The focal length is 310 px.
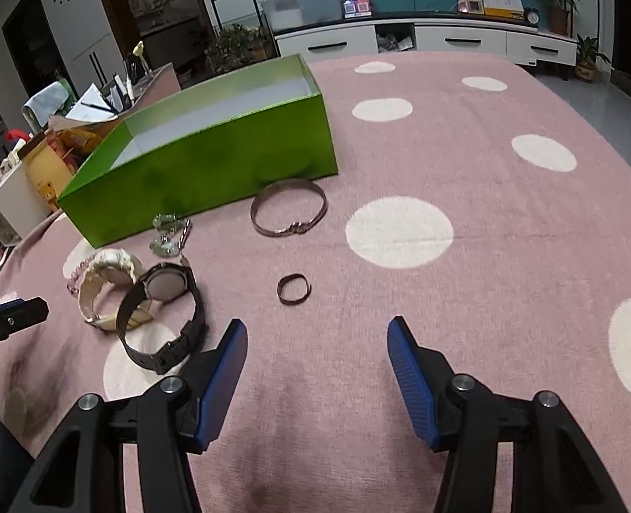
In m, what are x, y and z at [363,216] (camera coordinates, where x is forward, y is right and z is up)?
(0.215, 0.034, 0.028)

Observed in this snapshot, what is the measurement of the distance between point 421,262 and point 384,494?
5.19 inches

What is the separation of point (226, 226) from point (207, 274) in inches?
1.90

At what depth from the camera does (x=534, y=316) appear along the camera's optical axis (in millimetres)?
136

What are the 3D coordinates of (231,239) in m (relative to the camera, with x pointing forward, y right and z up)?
(0.230, -0.065, 0.013)

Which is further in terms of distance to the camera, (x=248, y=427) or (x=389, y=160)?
(x=389, y=160)

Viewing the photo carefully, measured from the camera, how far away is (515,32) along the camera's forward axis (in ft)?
3.854

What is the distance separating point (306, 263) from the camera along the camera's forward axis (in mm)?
198

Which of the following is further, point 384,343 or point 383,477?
point 384,343

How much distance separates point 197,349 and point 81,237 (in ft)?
0.879

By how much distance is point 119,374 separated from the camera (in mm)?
167

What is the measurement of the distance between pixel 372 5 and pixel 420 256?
2119 millimetres

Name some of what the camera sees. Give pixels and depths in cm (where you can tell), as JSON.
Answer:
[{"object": "green box", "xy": [204, 167], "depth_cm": 23.0}, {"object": "small ring", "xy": [293, 289]}]

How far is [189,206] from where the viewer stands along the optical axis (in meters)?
0.256

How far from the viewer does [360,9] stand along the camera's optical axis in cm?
137.1

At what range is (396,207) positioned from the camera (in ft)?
0.704

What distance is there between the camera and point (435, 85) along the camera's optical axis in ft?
1.176
